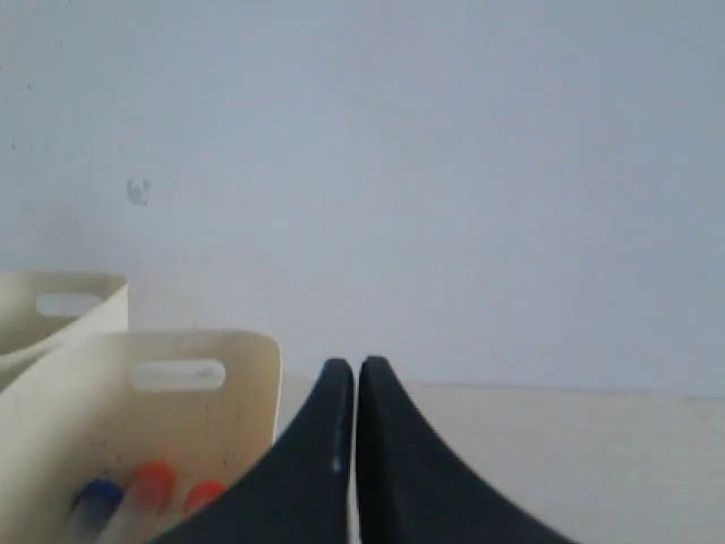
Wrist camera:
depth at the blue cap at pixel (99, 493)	458 mm.
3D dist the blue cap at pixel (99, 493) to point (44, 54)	462 mm.
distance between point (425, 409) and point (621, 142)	368 mm.
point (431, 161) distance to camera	628 mm.
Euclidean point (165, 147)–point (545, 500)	531 mm.
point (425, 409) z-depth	644 mm.
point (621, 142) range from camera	612 mm.
